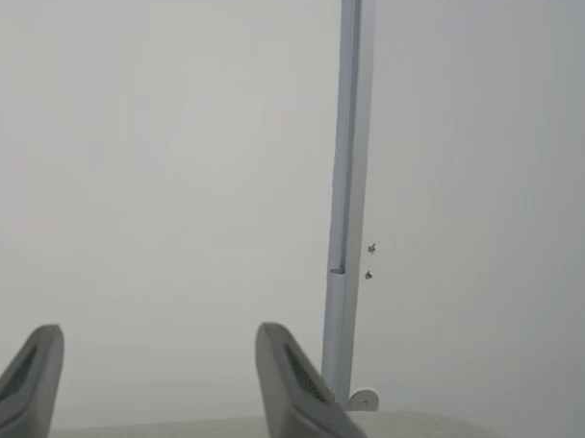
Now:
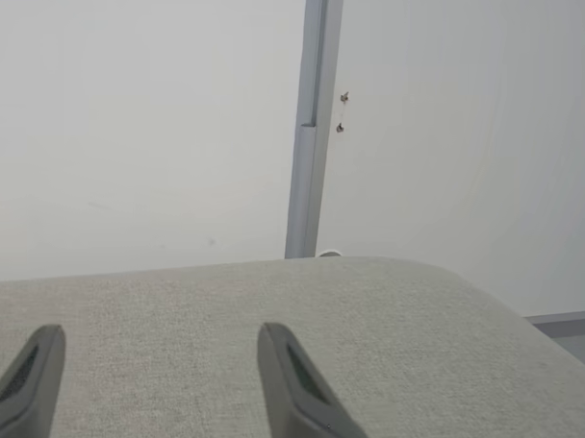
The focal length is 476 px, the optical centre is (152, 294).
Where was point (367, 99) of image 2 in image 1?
[396, 244]
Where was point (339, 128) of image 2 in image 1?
[367, 275]
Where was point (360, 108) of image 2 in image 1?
[388, 254]
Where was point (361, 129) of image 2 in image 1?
[389, 273]
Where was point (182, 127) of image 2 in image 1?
[218, 279]
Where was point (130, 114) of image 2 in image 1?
[170, 268]
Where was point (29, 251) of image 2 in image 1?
[68, 390]
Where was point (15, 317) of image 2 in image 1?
out of view
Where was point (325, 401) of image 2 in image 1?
on the gripper
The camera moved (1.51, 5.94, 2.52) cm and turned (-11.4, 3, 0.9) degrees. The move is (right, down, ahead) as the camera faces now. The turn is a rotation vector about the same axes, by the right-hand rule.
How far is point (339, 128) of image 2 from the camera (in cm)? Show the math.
Match in image 1: (367, 275)
Lens distortion: small
Without the rotation = (367, 275) rotated by (11.4, -3, -0.9) degrees = (342, 176)
Disparity in y = 176 - 128 = 48 px
Pixels from centre = 176 - 294 = -118 px
Depth = (focal length * move down - pixels from centre * move ahead) / disparity = (476 * 5.94 - (-118) * 2.52) / 48 = (2827.44 - (-297.36)) / 48 = 3124.8 / 48 = 65.1 cm
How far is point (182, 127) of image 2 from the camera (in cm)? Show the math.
Match in image 1: (218, 279)
Lens distortion: small
Without the rotation = (218, 279) rotated by (11.4, -3, -0.9) degrees = (193, 182)
Disparity in y = 182 - 127 = 55 px
Pixels from centre = 182 - 294 = -112 px
Depth = (focal length * move down - pixels from centre * move ahead) / disparity = (476 * 5.94 - (-112) * 2.52) / 55 = (2827.44 - (-282.24)) / 55 = 3109.68 / 55 = 56.5 cm
